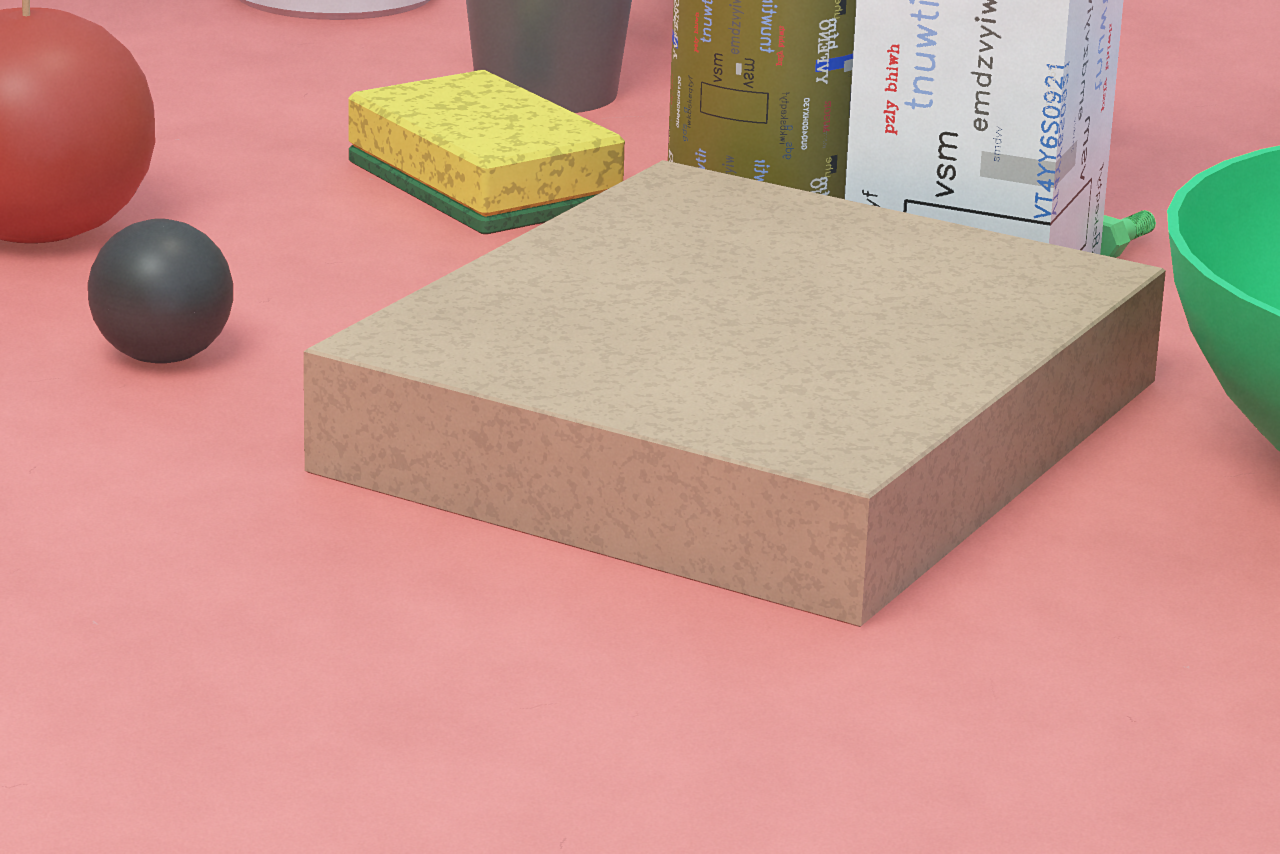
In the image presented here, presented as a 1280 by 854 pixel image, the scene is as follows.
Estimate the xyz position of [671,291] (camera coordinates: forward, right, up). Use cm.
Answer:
(96.1, 0.9, 3.9)

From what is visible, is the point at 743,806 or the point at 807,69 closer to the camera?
the point at 743,806

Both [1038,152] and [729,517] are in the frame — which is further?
[1038,152]

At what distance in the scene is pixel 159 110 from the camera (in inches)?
47.93

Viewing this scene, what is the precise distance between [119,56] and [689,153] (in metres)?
0.19

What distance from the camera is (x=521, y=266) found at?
3.202 ft

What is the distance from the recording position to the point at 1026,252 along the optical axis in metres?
1.00

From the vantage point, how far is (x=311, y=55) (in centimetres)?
128.5

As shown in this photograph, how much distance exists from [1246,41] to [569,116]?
0.34m

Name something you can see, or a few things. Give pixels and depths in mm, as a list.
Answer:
- ball [160, 291]: 970 mm
- box [738, 384]: 899 mm

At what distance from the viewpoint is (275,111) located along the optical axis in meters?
1.22

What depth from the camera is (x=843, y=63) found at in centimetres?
107.4

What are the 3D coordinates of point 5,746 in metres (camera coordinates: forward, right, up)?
(0.779, -0.147, -0.074)

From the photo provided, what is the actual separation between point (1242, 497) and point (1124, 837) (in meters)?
0.20

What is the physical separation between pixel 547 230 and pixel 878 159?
11.3 centimetres

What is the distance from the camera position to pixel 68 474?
921mm

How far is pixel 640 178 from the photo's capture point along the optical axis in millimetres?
1051

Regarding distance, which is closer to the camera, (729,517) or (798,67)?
(729,517)
